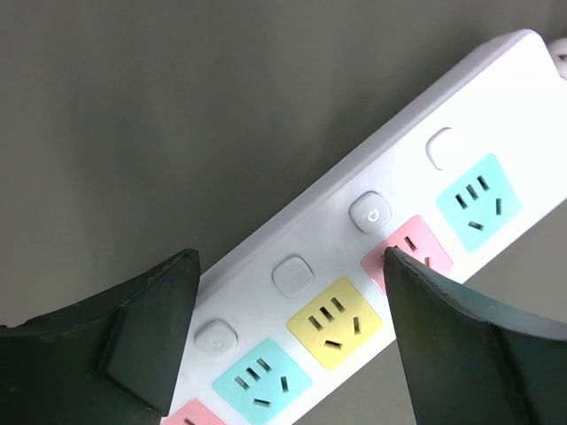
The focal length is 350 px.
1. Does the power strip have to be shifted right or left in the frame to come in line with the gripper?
left
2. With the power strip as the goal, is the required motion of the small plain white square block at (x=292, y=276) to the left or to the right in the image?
right
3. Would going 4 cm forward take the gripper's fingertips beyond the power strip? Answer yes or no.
yes
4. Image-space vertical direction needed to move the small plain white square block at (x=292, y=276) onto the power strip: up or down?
up
